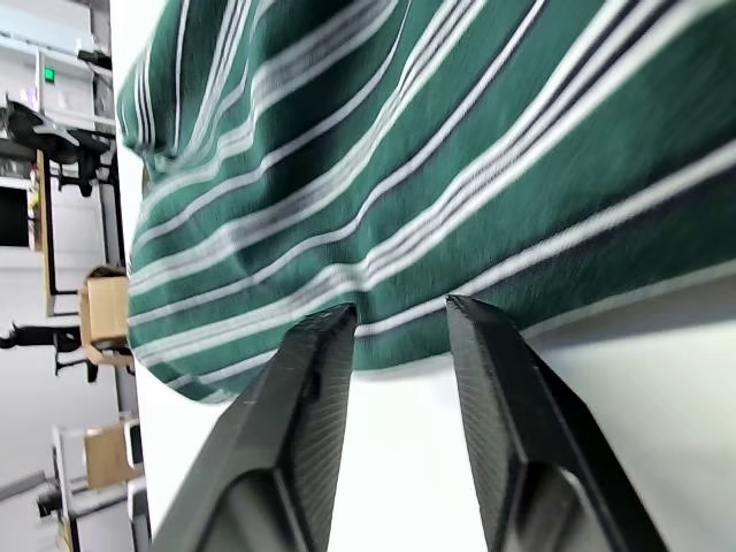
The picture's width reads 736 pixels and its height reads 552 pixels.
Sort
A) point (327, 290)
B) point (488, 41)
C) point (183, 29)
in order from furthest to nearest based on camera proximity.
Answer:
point (183, 29)
point (327, 290)
point (488, 41)

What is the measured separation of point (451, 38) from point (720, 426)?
12.1 cm

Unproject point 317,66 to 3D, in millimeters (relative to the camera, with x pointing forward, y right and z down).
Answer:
(133, -22, -88)

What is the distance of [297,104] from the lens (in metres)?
0.139

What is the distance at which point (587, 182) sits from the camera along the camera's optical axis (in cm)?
7.4

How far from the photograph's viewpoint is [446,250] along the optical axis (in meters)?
0.104

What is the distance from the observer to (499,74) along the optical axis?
0.284ft

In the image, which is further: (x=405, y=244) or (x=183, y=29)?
(x=183, y=29)

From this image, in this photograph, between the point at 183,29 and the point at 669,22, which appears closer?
the point at 669,22

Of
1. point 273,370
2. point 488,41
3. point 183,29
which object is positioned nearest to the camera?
point 273,370

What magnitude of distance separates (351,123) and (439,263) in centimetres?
7.0

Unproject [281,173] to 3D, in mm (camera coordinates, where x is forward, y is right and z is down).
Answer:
(150, -40, -53)

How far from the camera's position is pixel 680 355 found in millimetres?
83

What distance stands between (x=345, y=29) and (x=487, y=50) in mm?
65

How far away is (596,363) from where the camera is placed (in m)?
0.091

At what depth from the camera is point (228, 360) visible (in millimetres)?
188

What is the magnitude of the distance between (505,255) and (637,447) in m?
0.063

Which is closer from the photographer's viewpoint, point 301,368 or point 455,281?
point 301,368

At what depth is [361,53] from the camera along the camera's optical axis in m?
0.128

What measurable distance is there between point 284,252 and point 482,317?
108mm

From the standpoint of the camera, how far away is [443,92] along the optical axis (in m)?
0.100

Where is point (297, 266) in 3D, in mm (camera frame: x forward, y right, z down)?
(152, -34, -13)
